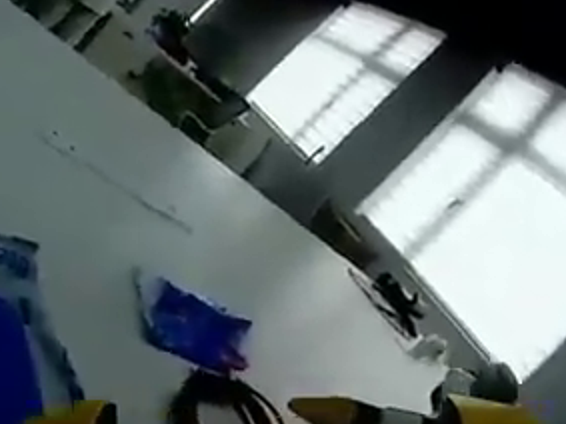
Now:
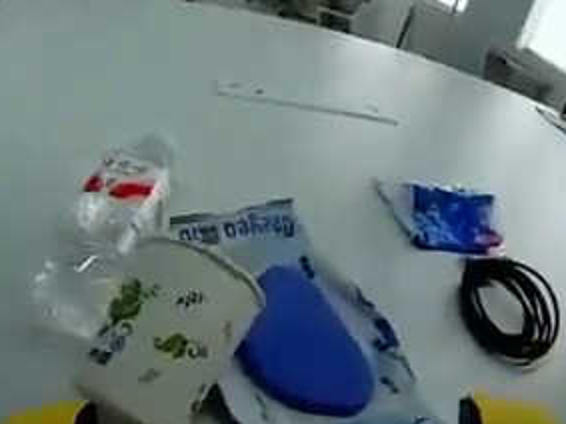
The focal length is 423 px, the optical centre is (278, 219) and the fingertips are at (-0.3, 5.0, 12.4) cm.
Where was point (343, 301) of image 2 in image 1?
[45, 356]
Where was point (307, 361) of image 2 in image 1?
out of view
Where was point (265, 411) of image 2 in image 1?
out of view
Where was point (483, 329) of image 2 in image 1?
out of view
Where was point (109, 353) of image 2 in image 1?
out of view
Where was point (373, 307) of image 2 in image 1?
[74, 375]
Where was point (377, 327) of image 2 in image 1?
[70, 394]
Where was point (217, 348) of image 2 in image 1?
out of view
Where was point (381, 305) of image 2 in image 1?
[83, 377]
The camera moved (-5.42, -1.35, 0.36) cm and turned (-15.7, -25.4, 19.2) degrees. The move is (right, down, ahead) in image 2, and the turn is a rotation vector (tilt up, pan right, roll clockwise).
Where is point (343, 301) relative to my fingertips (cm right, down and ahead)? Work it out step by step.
Match in image 1: (45, 356)
Lens distortion: too large to triangulate
Depth ~ 28.8 cm
Right of the camera = (x - centre x) * depth / focal length = (343 - 278) * 28.8 / 423 = 4.4 cm
Down from the camera = (y - centre y) * depth / focal length = (301 - 219) * 28.8 / 423 = 5.6 cm
Offset = (right, down, depth) - fingertips = (4.4, 5.6, 28.8) - (-0.3, 5.0, 12.4) = (4.7, 0.6, 16.4) cm
Between the fingers? no
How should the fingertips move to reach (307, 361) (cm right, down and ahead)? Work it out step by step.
Match in image 1: out of view, so can't triangulate
Depth ~ 23.3 cm
Right of the camera ~ 1.6 cm
Down from the camera ~ 8.2 cm
Offset = (right, down, depth) - fingertips = (1.6, 8.2, 23.3) - (-0.3, 5.0, 12.4) = (1.9, 3.2, 10.9) cm
Between the fingers? no
